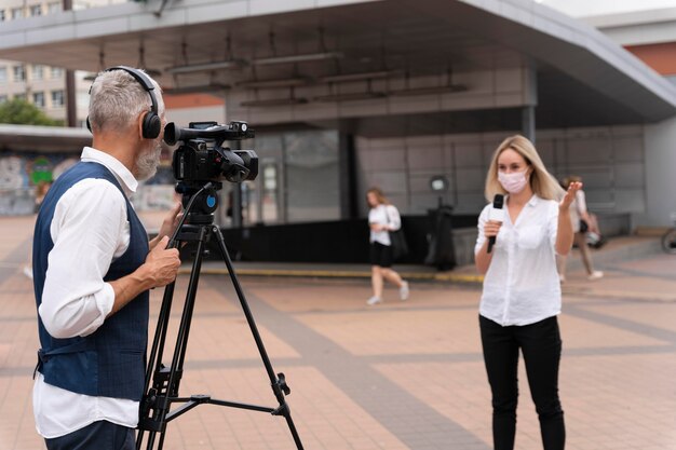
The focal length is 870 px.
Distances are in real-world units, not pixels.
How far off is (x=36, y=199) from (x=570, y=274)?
1028 inches

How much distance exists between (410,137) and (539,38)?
38.9 ft

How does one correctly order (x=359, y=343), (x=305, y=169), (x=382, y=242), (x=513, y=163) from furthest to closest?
(x=305, y=169) > (x=382, y=242) > (x=359, y=343) > (x=513, y=163)

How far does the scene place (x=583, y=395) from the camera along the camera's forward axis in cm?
662

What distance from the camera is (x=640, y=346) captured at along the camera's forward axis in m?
8.52

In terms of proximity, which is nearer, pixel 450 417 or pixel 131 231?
pixel 131 231

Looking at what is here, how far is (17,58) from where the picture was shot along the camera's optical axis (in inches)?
642

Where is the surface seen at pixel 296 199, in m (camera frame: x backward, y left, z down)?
(-25.75, 1.23, -0.77)

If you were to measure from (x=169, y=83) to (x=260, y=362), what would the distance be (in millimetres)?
13471

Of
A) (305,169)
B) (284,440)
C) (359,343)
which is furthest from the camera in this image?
(305,169)

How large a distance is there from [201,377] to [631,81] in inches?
573

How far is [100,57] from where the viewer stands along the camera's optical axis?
54.3ft

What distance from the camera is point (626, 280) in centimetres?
1464

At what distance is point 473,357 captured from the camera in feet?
26.9

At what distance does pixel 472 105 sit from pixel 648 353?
11.0 meters

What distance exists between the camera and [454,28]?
561 inches

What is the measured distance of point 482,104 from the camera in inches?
717

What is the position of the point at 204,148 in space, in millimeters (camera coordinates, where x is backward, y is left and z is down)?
(-2779, 427, -246)

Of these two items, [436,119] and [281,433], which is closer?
[281,433]

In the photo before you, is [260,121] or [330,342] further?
[260,121]

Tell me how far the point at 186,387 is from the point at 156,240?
14.1 ft

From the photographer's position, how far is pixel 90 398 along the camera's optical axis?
242cm

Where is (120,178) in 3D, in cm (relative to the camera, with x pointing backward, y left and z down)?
(-251, 63, -13)
